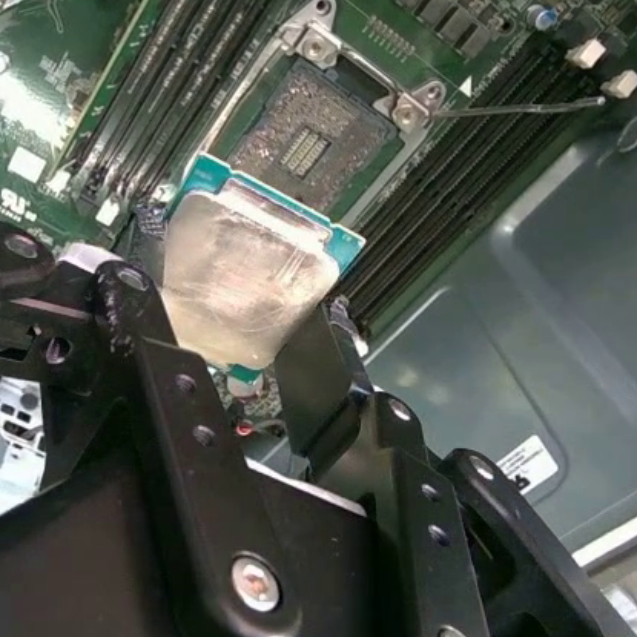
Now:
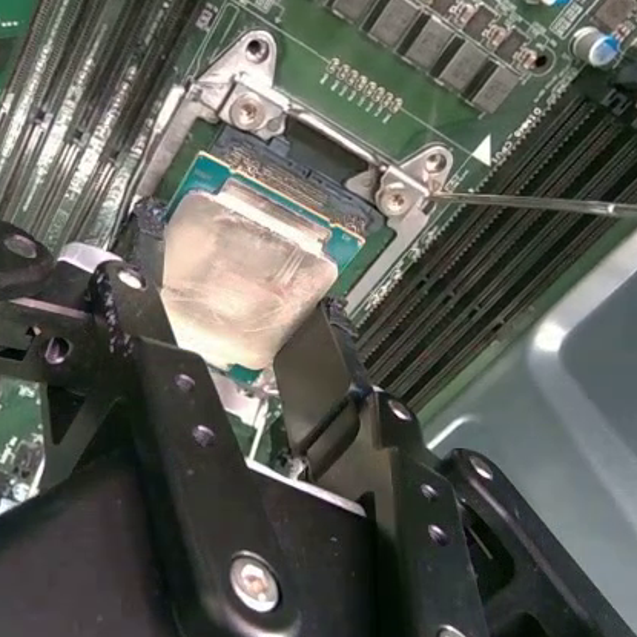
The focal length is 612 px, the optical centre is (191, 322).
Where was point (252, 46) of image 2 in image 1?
[320, 4]
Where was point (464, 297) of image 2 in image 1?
[448, 193]
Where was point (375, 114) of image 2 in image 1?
[396, 56]
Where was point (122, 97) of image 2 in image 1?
[229, 33]
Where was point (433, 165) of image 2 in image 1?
[432, 94]
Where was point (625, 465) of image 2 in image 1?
[548, 295]
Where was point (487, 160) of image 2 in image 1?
[468, 93]
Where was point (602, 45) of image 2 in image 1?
[544, 16]
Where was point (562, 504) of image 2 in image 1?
[507, 325]
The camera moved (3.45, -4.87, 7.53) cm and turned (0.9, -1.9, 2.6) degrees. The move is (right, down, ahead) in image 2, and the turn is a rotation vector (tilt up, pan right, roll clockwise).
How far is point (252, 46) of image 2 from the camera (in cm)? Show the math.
Same point in image 1: (320, 4)
Lens distortion: small
With the camera's turn undone = (320, 4) rotated by (-0.9, 1.9, -2.6) degrees = (326, 8)
Disparity in x = 326 − 252 = 74 px
Pixels from centre = 326 − 191 = 135 px
Depth = (focal length × move right − pixels from centre × move ahead) ÷ disparity = (612 × 3.45 − 135 × 7.53) ÷ 74 = (2111.4 − 1016.55) ÷ 74 = 1094.85 ÷ 74 = 14.8 cm
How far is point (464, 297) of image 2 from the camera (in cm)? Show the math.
Same point in image 1: (448, 193)
Lens distortion: small
With the camera's turn undone = (448, 193) rotated by (-0.9, 1.9, -2.6) degrees = (465, 189)
Disparity in y = 189 − 297 = -108 px
Pixels from centre = 189 − 322 = -133 px
Depth = (focal length × move down − pixels from centre × move ahead) ÷ disparity = (612 × (-4.87) − (-133) × 7.53) ÷ (-108) = (-2980.44 − (-1001.49)) ÷ (-108) = -1978.95 ÷ (-108) = 18.3 cm
